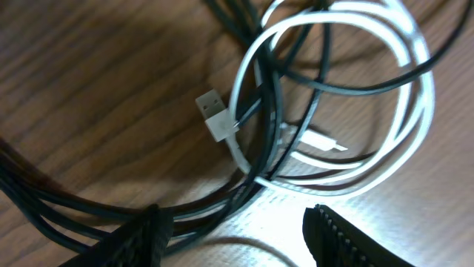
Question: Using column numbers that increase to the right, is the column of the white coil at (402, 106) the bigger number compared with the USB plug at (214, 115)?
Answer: Yes.

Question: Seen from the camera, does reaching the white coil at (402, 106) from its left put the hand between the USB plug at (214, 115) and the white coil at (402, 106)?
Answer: Yes.

